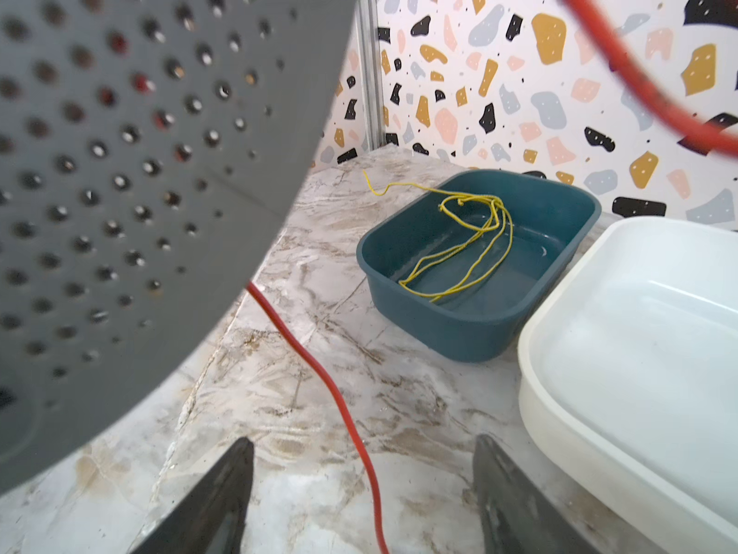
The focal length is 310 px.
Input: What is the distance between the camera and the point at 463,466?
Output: 21.5 cm
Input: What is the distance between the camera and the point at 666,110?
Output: 35.5 cm
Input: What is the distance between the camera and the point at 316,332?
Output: 31.7 cm
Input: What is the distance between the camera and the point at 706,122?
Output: 33.5 cm
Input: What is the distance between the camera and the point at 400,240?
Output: 35.5 cm
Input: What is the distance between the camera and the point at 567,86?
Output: 41.8 cm
